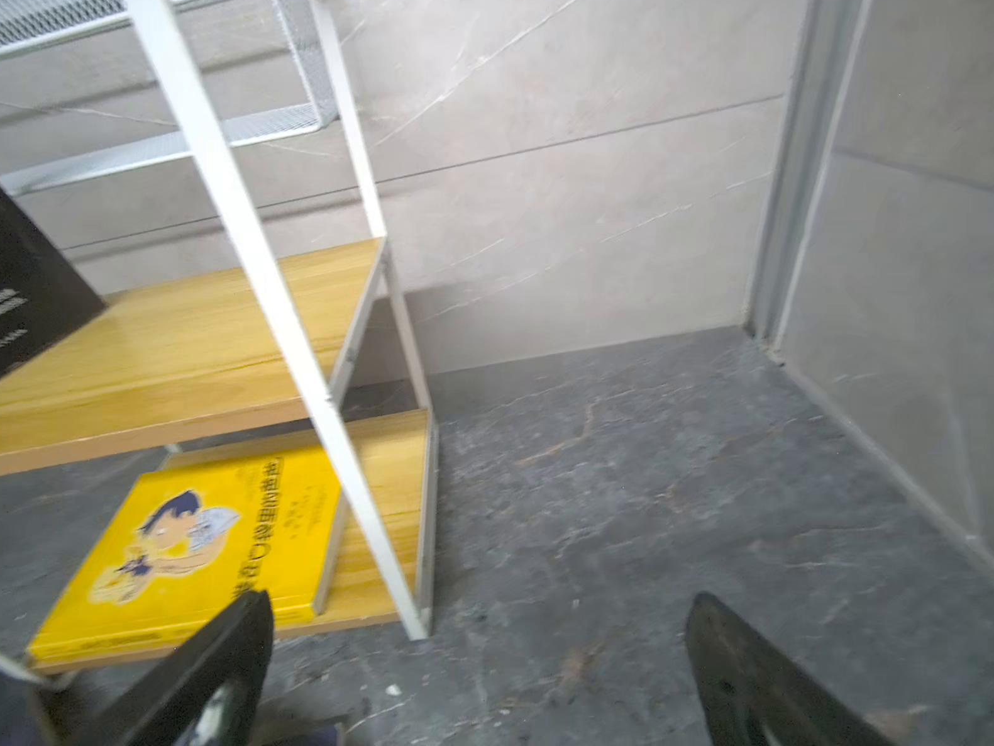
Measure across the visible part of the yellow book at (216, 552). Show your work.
Actual size ≈ 21.7 cm
Endpoints: (73, 579), (343, 530)
Size in the image = √((343 - 73)² + (579 - 530)²) = 274 px
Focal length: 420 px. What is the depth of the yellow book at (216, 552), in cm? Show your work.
Distance = focal length · actual size / size in the image = 420 · 21.7 / 274 = 33.3 cm
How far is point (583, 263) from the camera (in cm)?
50.4
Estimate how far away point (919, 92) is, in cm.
33.3
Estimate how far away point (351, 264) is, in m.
0.304
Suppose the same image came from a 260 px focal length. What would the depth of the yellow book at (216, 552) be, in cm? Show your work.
Distance = focal length · actual size / size in the image = 260 · 21.7 / 274 = 20.6 cm
